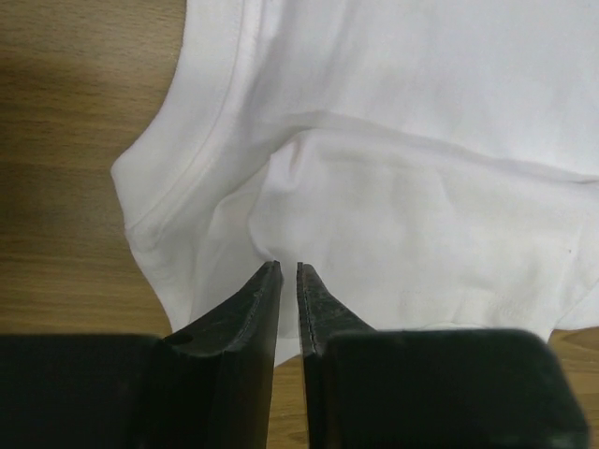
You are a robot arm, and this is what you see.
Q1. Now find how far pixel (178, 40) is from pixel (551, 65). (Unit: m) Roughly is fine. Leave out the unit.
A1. 0.16

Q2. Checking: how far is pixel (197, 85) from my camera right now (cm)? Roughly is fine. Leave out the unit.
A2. 14

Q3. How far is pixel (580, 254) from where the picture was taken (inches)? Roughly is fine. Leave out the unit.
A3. 7

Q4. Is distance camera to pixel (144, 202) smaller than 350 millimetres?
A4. yes

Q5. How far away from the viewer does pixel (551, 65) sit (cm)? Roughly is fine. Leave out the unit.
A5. 16

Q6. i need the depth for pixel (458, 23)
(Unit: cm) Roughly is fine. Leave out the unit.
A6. 15

